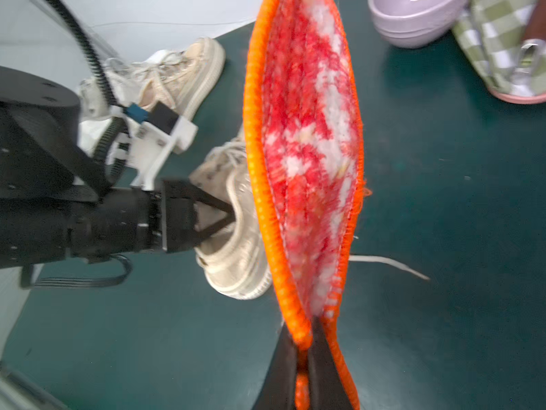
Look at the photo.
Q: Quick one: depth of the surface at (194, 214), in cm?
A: About 22.9 centimeters.
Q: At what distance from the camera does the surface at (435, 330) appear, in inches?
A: About 7.5 inches.
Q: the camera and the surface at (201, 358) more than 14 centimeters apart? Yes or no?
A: Yes.
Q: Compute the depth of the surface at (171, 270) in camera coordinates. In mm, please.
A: About 368 millimeters.
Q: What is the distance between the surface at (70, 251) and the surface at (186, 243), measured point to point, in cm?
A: About 8.2 centimeters.
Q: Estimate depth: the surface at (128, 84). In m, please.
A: About 0.467 meters.
